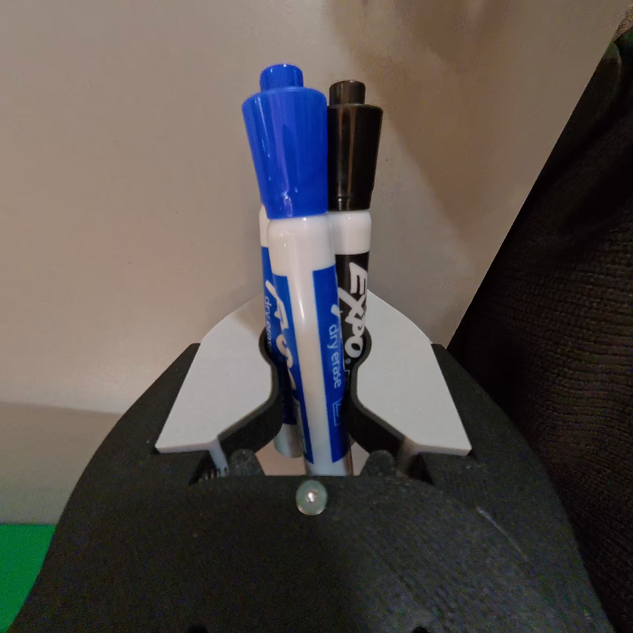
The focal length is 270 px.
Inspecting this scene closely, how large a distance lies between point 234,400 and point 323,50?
0.152 metres

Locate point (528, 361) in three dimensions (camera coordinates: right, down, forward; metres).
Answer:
(0.141, 0.030, 0.177)

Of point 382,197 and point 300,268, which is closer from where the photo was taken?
point 300,268

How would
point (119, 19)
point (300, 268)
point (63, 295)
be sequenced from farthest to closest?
point (63, 295), point (119, 19), point (300, 268)

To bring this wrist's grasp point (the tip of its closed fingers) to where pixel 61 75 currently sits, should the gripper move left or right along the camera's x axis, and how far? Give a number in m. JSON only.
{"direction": "left", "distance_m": 0.101}

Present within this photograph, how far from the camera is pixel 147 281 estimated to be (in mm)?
134

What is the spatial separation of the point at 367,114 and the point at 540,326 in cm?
17.8

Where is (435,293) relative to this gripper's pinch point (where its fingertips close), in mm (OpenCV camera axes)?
(75, -5, 18)

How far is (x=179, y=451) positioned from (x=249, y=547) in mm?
28

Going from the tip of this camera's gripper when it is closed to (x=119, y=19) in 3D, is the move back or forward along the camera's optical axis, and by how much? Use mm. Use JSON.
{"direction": "back", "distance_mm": 39}

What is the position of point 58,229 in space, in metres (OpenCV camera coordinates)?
(-0.118, -0.040, 0.122)

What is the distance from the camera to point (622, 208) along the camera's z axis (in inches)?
6.08

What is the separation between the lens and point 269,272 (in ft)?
0.254

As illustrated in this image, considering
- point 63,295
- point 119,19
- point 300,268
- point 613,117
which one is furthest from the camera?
point 613,117

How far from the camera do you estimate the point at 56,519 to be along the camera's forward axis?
0.533ft

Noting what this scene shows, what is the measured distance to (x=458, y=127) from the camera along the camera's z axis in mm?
138

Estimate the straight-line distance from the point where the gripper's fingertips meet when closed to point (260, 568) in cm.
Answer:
11.4

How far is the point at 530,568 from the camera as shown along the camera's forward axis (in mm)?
42

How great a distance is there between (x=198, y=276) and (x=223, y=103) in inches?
3.14

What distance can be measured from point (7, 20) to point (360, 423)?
193 mm

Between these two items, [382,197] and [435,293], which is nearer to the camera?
[382,197]

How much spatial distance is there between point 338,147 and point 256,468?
77 mm

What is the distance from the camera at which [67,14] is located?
0.103 m

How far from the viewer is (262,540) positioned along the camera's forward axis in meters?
0.045

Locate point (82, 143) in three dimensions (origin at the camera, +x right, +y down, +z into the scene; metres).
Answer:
(-0.101, -0.075, 0.115)

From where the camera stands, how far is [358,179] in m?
0.069

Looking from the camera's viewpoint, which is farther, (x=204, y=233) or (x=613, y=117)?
(x=613, y=117)
